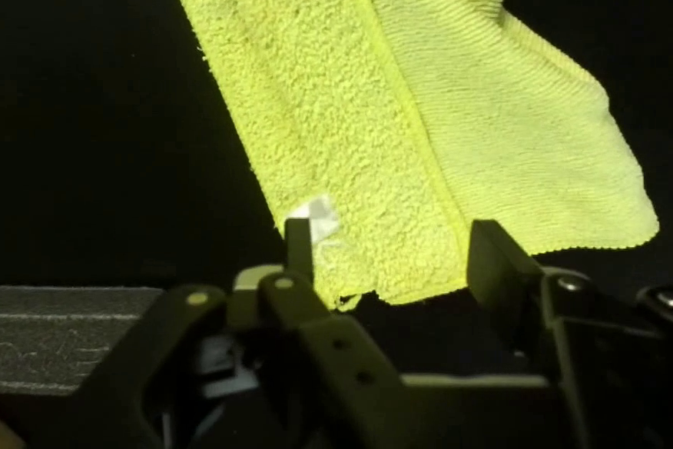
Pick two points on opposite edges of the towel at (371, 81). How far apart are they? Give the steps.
True span ≈ 12.1 cm
Opposite edges: (241, 138), (517, 19)
Span in pixels = √((517 - 241)² + (138 - 19)²) = 301 px
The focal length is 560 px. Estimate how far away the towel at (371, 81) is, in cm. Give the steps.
Distance = focal length · true span / span in pixels = 560 · 12.1 / 301 = 22.5 cm
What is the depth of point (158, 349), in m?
0.101
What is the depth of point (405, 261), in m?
0.244
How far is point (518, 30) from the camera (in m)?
0.214
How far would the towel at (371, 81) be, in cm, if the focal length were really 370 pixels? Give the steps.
Distance = focal length · true span / span in pixels = 370 · 12.1 / 301 = 14.9 cm
